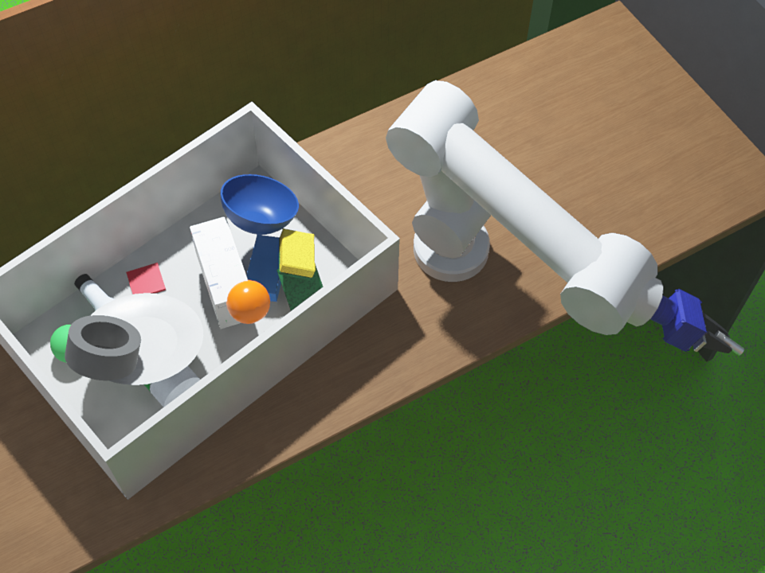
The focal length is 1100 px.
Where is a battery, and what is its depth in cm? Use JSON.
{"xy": [730, 343], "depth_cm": 174.2}
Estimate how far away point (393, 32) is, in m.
2.56
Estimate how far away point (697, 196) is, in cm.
211.2
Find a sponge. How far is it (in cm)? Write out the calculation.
Position in the image: (296, 254)
Opposite edges: (279, 254), (314, 254)
Span in the image = 314 − 279 = 35 px
Real span ≈ 6.2 cm
Depth = focal length × real span ÷ span in the image = 1100 × 6.2 ÷ 35 = 194.9 cm
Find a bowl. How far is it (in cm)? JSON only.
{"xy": [258, 204], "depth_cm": 198.2}
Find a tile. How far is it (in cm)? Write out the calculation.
Position in the image: (146, 279)
Opposite edges: (130, 285), (161, 276)
Span in the image = √((161 − 130)² + (285 − 276)²) = 32 px
Real span ≈ 5.8 cm
Depth = focal length × real span ÷ span in the image = 1100 × 5.8 ÷ 32 = 199.4 cm
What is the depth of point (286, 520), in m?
2.52
